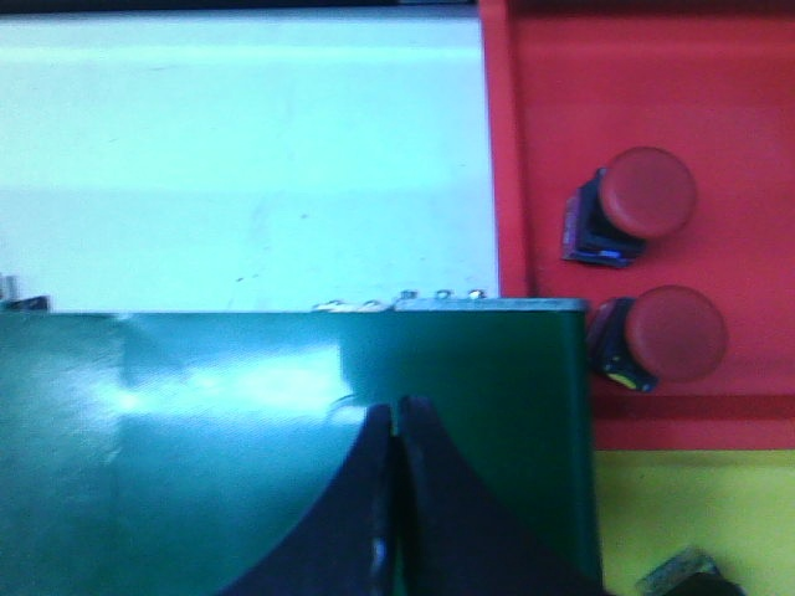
From this view, does the red button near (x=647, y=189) appear narrower than 0.7 inches? Return JSON.
Answer:
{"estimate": false}
When the red button is moved to the red tray near (x=598, y=80), is the motion up or down in the image? Return JSON.
Answer:
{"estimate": "up"}
Centring the red button horizontally in the frame: does it need to travel right or left? Return JSON.
Answer:
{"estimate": "left"}
Tell me: right or left, which way does the red tray near (x=598, y=80) have to move to be centred across the width of the photo? Return JSON.
Answer:
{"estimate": "left"}
